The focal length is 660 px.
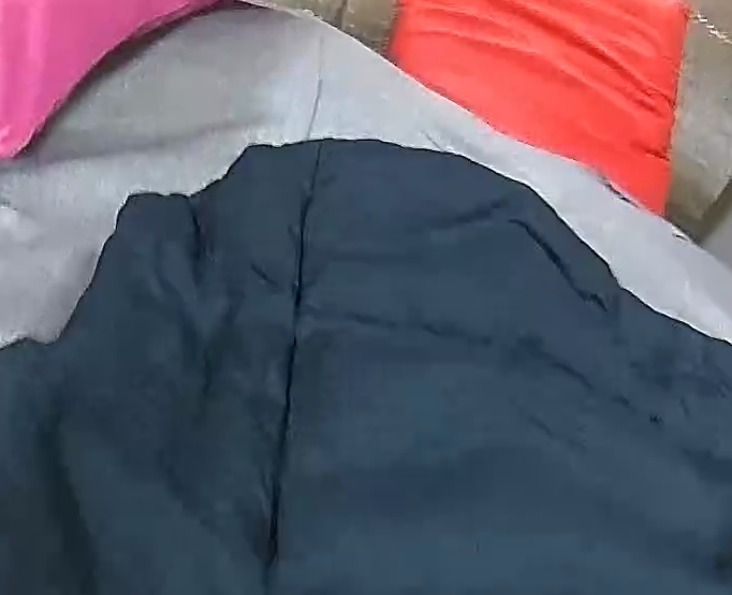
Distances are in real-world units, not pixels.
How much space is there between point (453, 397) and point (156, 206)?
146mm

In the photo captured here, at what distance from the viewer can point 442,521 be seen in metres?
0.206

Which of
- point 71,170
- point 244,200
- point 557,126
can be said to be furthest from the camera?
point 557,126

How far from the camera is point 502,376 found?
0.254 metres

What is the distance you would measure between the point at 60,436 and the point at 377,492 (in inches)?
3.97

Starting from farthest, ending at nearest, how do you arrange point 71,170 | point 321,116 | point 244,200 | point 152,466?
point 321,116, point 71,170, point 244,200, point 152,466

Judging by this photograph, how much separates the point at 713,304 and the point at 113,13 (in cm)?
56.3

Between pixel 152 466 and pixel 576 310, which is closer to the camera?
pixel 152 466

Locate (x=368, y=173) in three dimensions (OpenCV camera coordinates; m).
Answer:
(0.003, -0.051, 0.272)

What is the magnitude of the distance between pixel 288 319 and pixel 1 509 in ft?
0.414

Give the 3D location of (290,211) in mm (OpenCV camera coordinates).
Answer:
(-28, -34, 259)

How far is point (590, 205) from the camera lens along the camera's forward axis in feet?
2.169

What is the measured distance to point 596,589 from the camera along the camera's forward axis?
0.200 meters

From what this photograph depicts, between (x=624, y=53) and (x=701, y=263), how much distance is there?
33.2cm

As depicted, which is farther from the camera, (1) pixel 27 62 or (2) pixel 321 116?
(2) pixel 321 116

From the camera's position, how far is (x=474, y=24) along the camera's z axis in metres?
0.816

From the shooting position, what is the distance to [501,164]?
64.3cm

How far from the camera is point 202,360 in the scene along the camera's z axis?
228 millimetres

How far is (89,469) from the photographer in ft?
0.559

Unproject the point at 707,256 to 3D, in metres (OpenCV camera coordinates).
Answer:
(0.423, -0.074, 0.743)

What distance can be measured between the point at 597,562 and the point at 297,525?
107 millimetres

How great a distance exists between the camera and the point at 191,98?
1.643 feet

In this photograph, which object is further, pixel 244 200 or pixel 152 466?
pixel 244 200
